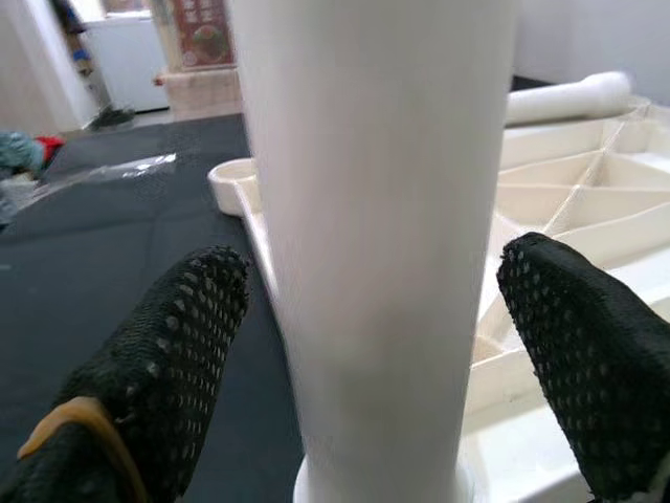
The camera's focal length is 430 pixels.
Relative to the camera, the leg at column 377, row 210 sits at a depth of 6.9 cm.
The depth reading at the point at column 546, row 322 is 8.0 cm.
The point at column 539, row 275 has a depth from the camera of 8.3 cm.
